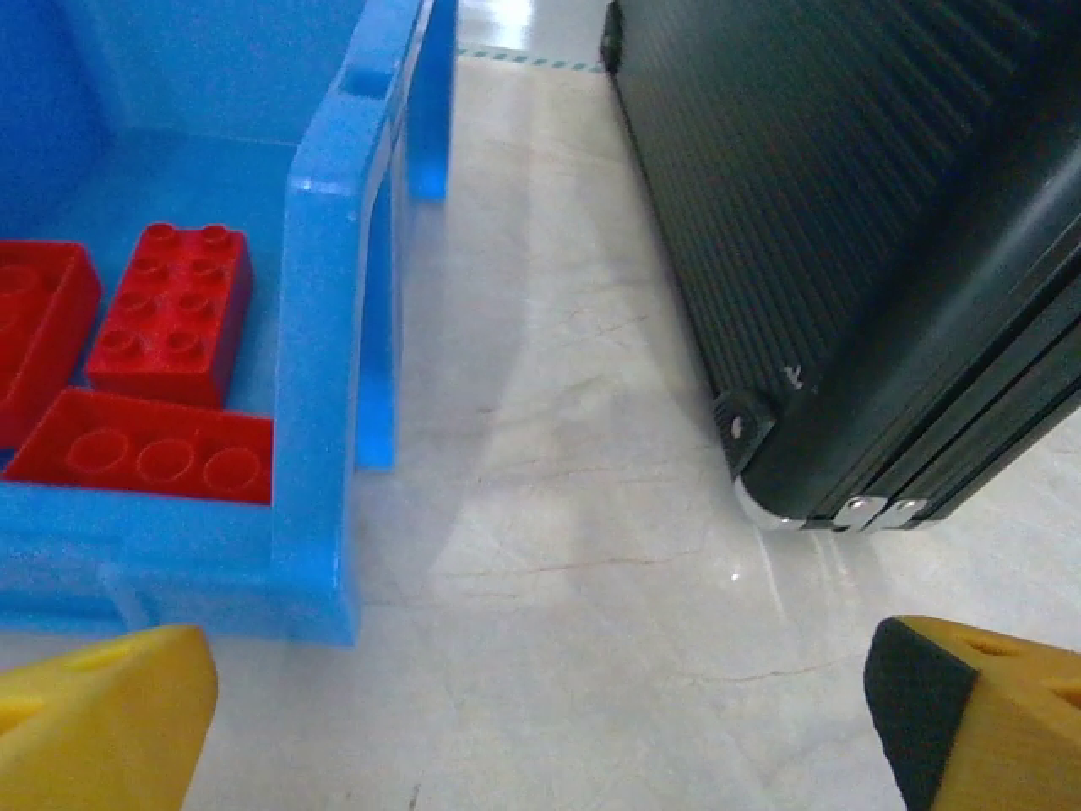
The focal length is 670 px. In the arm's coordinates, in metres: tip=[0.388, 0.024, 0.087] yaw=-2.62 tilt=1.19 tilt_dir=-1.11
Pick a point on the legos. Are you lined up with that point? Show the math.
Legos: at (166, 315)
Spot straight below the gripper: (493, 784)
Offset right in the picture ~ -0.104 m
Offset up in the picture ~ 0.115 m
Picture right, in the arm's axes = (cos(yaw), sin(yaw)) = (cos(-2.62), sin(-2.62)) = (-0.867, -0.498)
Picture up, in the arm's axes = (-sin(yaw), cos(yaw)) = (0.498, -0.867)
Move = offset right * picture right + offset up * picture up = -0.104 * (-0.867, -0.498) + 0.115 * (0.498, -0.867) = (0.147, -0.048) m
New position = tip + move = (0.388, 0.024) + (0.147, -0.048) = (0.535, -0.024) m
Length of the move = sqrt(0.147**2 + (-0.048)**2) = 0.155 m
Lined up (within 0.02 m)? 0.155 >= 0.02, so no
